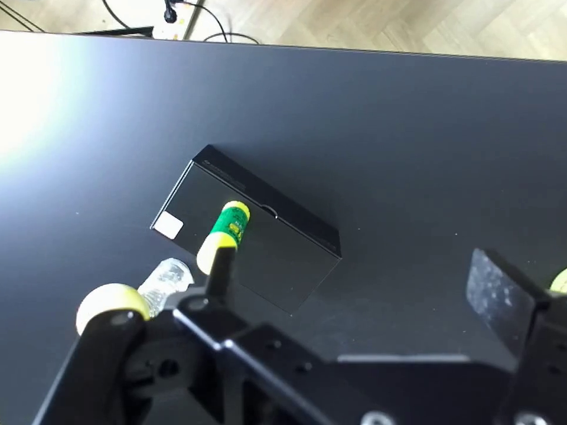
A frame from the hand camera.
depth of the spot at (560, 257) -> ~0.555 m
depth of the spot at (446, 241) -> ~0.559 m
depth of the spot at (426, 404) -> ~0.084 m
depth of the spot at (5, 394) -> ~0.730 m
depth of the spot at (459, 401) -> ~0.085 m
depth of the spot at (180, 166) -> ~0.547 m
